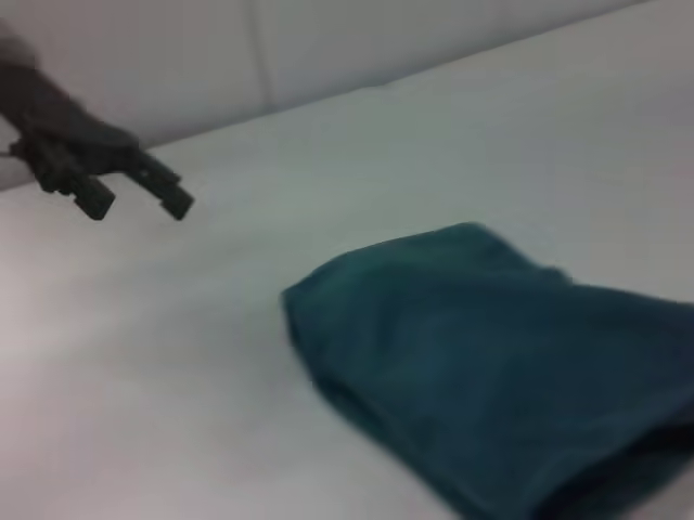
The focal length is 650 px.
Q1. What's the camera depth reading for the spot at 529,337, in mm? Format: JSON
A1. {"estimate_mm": 473}

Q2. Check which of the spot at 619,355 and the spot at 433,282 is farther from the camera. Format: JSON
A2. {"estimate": "spot at 433,282"}

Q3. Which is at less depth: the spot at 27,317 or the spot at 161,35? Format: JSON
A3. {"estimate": "spot at 27,317"}

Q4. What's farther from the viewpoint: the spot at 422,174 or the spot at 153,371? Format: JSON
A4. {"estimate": "spot at 422,174"}

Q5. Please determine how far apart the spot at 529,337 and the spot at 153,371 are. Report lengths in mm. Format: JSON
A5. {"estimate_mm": 279}

